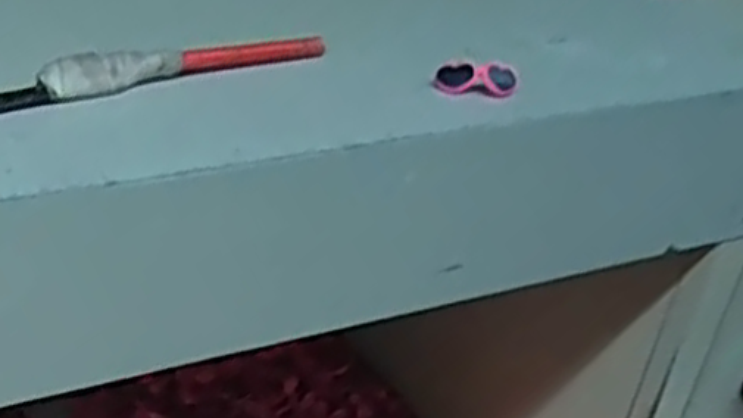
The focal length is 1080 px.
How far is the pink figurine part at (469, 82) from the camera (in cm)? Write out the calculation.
Opposite edges: (433, 75), (517, 81)
Physical size ≈ 2.4 cm
Size in pixels = √((517 − 433)² + (81 − 75)²) = 84 px
Depth = focal length × physical size ÷ size in pixels = 1080 × 2.4 ÷ 84 = 30.9 cm
